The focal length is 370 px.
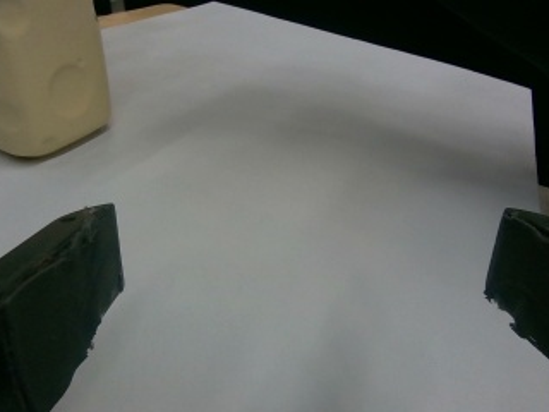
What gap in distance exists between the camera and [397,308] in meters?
0.191

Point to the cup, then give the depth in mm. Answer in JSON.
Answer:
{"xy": [16, 72], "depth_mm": 200}

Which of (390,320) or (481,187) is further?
(481,187)

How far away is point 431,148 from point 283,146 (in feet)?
0.441

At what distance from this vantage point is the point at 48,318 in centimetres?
6.3

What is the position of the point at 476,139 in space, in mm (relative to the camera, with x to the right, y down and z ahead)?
(191, -63, 354)

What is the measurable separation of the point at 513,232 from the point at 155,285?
0.498 ft

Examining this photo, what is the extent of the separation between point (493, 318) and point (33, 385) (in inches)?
8.12

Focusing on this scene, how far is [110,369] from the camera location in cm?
14.6

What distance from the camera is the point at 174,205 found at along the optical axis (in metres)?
0.226

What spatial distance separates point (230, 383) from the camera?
5.89 inches

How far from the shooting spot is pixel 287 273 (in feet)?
0.647

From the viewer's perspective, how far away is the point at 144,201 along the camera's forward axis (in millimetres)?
224

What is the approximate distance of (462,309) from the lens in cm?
19.5

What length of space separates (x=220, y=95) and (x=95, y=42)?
0.438ft

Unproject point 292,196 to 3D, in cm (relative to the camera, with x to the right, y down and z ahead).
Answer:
(1.2, -0.6, 24.8)

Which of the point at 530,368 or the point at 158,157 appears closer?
the point at 530,368

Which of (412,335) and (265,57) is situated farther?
(265,57)
